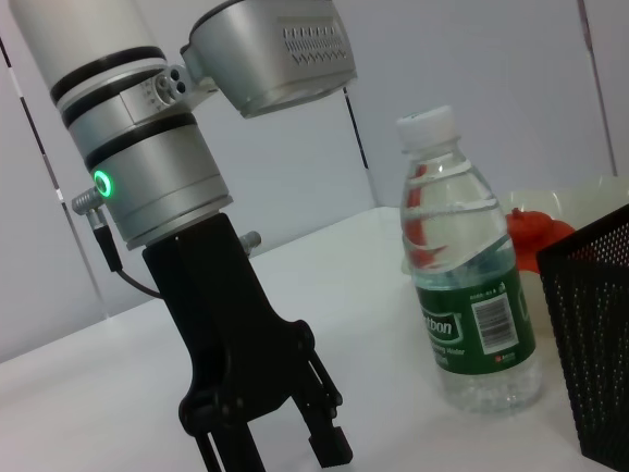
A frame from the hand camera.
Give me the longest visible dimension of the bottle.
17.8 centimetres
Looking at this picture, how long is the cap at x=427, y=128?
2.9 centimetres
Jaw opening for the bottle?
5.8 centimetres
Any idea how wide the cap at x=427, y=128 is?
1.8 centimetres
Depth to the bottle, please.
36.2 centimetres
